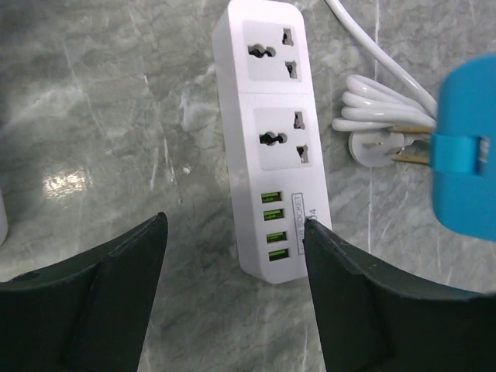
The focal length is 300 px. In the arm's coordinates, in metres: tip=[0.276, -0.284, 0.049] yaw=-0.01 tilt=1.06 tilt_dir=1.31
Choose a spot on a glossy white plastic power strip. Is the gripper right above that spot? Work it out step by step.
Glossy white plastic power strip: at (266, 139)
Spot straight below the gripper: (213, 224)
Gap right in the image ≈ 0.020 m
Gap up in the image ≈ 0.047 m
Image right, in the arm's axes = (cos(yaw), sin(yaw)) = (cos(-0.01), sin(-0.01)) = (1.000, -0.010)
Image up, in the arm's axes = (-sin(yaw), cos(yaw)) = (0.010, 1.000)
Move = gap right × image right + gap up × image up = 0.020 × (1.000, -0.010) + 0.047 × (0.010, 1.000) = (0.020, 0.047) m
Target = tip + move = (0.276, -0.284) + (0.020, 0.047) = (0.296, -0.237) m
Distance to move = √(0.020² + 0.047²) = 0.051 m
Lined up (within 0.02 m)? 0.051 ≥ 0.02, so no
